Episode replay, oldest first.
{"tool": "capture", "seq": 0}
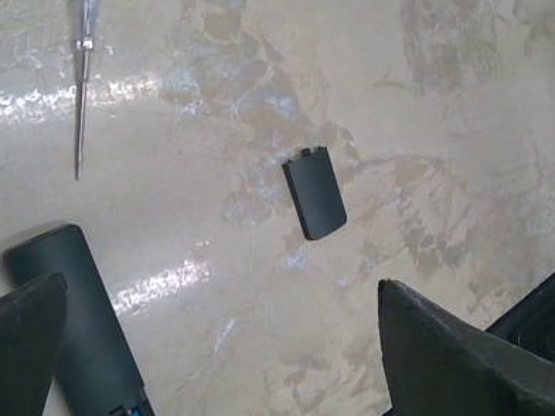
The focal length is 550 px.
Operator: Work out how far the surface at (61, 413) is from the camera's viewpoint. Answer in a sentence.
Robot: The distance between the camera and the surface at (61, 413) comes out to 27.0cm.
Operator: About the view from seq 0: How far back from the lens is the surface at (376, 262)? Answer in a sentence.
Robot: The z-distance from the camera to the surface at (376, 262) is 41.5cm.
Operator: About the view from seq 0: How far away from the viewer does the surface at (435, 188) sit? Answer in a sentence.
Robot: Relative to the camera, the surface at (435, 188) sits at a depth of 46.3cm.
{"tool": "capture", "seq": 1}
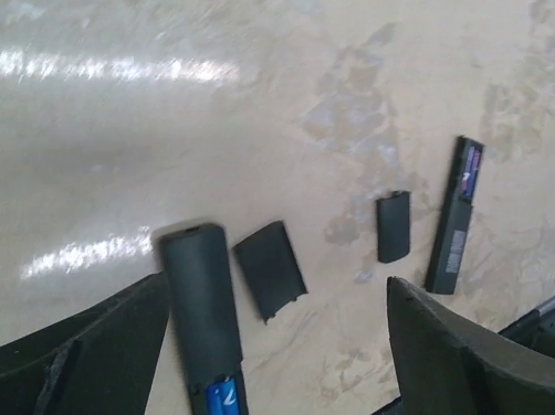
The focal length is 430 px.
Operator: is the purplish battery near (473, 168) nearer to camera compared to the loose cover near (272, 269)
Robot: no
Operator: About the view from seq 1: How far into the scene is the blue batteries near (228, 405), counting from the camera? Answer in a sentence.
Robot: The blue batteries near (228, 405) are at a depth of 27.7cm.
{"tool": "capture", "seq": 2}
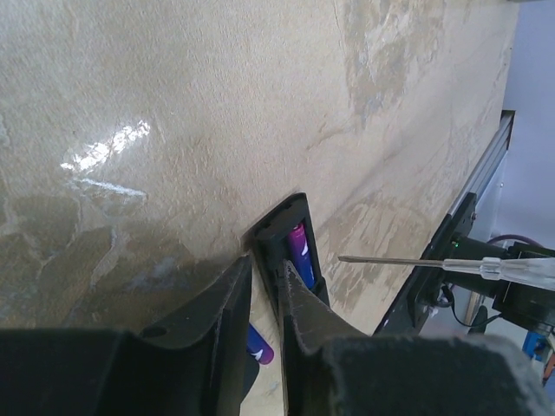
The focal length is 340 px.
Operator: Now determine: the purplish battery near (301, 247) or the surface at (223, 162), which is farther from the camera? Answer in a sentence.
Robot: Of the purplish battery near (301, 247) and the surface at (223, 162), the one sitting further away is the purplish battery near (301, 247).
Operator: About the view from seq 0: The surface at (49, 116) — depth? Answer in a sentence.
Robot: The depth of the surface at (49, 116) is 26.9cm.
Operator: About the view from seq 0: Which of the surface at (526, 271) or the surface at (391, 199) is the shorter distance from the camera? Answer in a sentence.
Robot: Weighing the surface at (526, 271) against the surface at (391, 199) for camera distance, the nearer is the surface at (391, 199).
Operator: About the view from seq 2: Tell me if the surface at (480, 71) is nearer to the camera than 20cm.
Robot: no
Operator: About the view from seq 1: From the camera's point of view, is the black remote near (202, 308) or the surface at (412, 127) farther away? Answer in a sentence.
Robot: Between the surface at (412, 127) and the black remote near (202, 308), the more distant from the lens is the surface at (412, 127).
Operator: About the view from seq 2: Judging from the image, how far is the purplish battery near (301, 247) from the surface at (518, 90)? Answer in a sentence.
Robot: The distance from the purplish battery near (301, 247) to the surface at (518, 90) is 54.5cm.
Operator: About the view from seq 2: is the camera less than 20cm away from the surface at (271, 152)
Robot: yes
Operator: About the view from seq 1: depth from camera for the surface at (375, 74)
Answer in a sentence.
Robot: The distance between the lens and the surface at (375, 74) is 32.2cm.
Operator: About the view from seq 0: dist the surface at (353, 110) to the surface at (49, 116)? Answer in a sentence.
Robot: Measured point to point, the surface at (353, 110) and the surface at (49, 116) are 21.7cm apart.
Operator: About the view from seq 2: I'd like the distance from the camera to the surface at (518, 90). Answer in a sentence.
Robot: The range from the camera to the surface at (518, 90) is 52.4cm.
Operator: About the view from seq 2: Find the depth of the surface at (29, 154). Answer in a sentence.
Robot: The surface at (29, 154) appears at a camera distance of 8.7cm.
